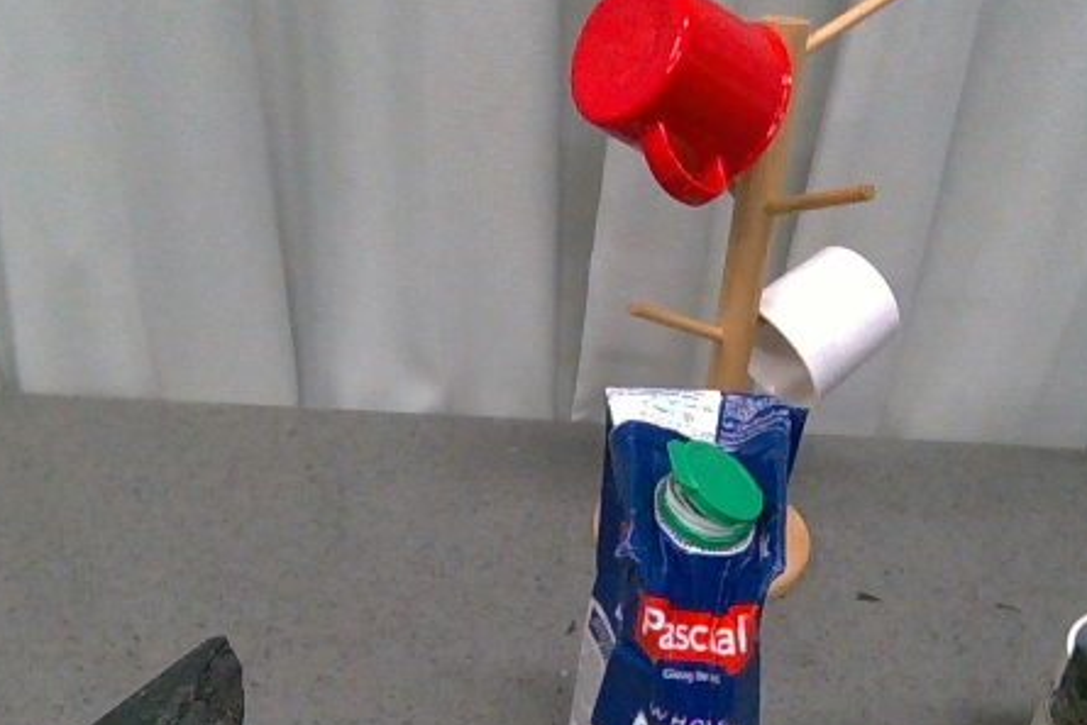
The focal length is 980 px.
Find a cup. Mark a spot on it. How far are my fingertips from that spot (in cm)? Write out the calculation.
Where the fingertips would meet: pixel (650, 676), depth ≈ 10.2 cm
Cup: pixel (680, 79), depth ≈ 38.4 cm
Forward = object depth - fingertip depth = 38.4 - 10.2 = 28.2 cm
Right of the fingertips ≈ 4.1 cm
Down from the fingertips ≈ -18.4 cm
Distance = √(forward² + right² + down²) = √(28.2² + 4.1² + (-18.4)²) = 33.9 cm
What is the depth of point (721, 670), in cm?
28.6
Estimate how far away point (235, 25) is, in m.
0.577
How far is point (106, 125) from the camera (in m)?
0.609
